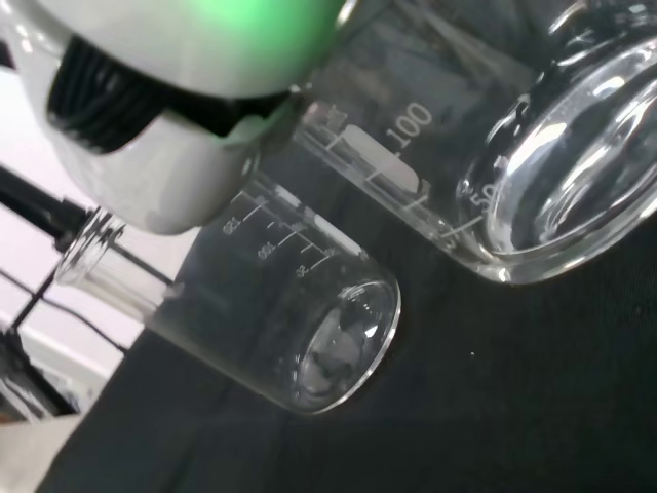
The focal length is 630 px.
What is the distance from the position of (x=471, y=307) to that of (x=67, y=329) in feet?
6.61

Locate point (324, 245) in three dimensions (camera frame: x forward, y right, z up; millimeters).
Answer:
(221, -2, 1)

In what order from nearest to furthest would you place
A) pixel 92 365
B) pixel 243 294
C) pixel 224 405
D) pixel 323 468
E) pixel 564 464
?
1. pixel 564 464
2. pixel 323 468
3. pixel 243 294
4. pixel 224 405
5. pixel 92 365

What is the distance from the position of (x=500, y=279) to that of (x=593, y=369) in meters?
0.05

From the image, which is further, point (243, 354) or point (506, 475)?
point (243, 354)

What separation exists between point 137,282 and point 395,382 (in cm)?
8.3

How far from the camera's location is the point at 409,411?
17.9 centimetres

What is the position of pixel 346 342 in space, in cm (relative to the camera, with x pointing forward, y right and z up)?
(22.2, 0.5, -3.3)

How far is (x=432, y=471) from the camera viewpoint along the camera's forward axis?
0.516 feet

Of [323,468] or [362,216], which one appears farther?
[362,216]

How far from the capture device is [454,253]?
0.21m

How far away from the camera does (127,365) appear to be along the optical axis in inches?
18.42

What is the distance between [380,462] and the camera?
175 mm

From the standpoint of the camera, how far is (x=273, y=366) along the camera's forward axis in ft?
0.71

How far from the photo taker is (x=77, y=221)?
732mm

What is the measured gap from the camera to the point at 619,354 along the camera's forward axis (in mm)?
135

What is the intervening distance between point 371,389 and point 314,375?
0.03 m

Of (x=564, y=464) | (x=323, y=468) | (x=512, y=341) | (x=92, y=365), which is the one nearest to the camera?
(x=564, y=464)

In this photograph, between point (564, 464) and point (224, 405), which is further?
point (224, 405)

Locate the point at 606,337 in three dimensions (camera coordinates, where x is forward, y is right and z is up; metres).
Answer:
(0.140, 0.061, -0.020)

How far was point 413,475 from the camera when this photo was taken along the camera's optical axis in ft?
0.53

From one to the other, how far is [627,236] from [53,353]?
212.1 centimetres

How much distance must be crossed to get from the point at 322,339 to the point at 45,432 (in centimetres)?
44.4
